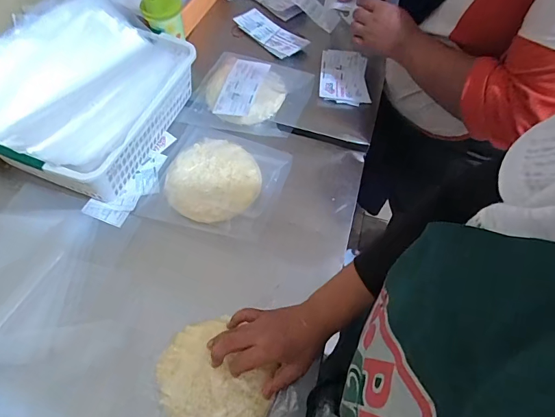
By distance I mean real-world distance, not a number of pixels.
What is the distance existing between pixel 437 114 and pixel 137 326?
61.2cm

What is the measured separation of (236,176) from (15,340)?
1.234 feet

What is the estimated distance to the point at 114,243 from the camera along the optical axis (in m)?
0.579

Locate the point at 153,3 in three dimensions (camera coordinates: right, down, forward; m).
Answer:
(-0.207, -0.342, 0.641)

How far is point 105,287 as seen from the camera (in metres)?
0.535

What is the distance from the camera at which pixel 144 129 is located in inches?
23.95

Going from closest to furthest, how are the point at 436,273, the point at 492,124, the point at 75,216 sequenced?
the point at 436,273, the point at 492,124, the point at 75,216

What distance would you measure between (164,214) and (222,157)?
0.447 ft

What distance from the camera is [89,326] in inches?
19.95

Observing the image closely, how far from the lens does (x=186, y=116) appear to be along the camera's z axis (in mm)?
703

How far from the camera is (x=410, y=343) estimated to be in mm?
236

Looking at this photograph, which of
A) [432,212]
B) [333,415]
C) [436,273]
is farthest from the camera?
[432,212]

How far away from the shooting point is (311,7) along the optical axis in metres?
0.858

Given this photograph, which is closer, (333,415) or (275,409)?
(333,415)

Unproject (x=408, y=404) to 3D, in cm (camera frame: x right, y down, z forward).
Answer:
(7.4, 11.1, 21.8)

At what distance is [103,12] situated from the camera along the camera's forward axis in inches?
26.02

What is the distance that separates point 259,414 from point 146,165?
42.2cm

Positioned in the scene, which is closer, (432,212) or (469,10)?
(432,212)

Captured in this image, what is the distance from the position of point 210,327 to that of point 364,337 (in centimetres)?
26.6

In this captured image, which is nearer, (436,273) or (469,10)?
(436,273)

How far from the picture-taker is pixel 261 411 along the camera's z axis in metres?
0.463

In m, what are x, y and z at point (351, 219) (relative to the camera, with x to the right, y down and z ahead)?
(0.118, 0.017, 0.617)

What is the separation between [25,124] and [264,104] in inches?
14.80
